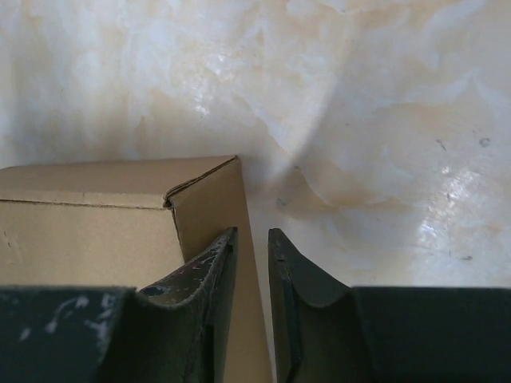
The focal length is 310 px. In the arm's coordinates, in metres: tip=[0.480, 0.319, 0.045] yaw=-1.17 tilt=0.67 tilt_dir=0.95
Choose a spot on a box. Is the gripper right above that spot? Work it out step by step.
Box: at (100, 223)
Where the gripper would land: (262, 220)
Gap right in the image ≈ -0.050 m
Gap up in the image ≈ 0.013 m
Image right, in the arm's axes = (cos(yaw), sin(yaw)) = (cos(-1.17), sin(-1.17)) = (0.390, -0.921)
Image up, in the arm's axes = (-sin(yaw), cos(yaw)) = (0.921, 0.390)
Move = gap right * image right + gap up * image up = -0.050 * (0.390, -0.921) + 0.013 * (0.921, 0.390) = (-0.008, 0.051) m
New position = tip + move = (0.480, 0.319) + (-0.008, 0.051) = (0.472, 0.370) m
Length of the move = sqrt((-0.008)^2 + 0.051^2) = 0.052 m
Lined up (within 0.02 m)? 0.052 >= 0.02, so no
